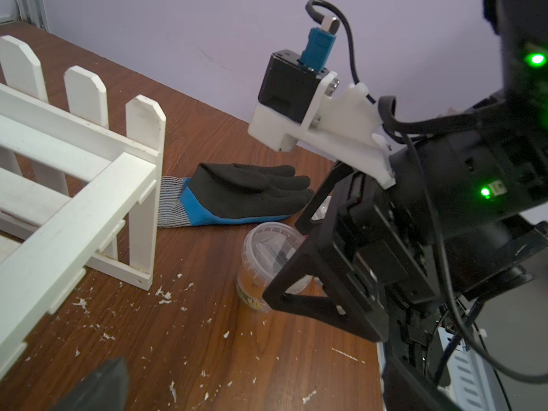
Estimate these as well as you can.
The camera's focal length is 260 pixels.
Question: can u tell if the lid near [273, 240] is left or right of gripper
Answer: right

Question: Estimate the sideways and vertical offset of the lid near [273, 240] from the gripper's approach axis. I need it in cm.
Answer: right by 2.6 cm and down by 4.8 cm

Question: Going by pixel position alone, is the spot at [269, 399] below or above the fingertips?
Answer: below

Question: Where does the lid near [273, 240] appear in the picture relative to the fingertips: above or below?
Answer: above

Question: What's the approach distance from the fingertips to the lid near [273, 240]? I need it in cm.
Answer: 15.7 cm

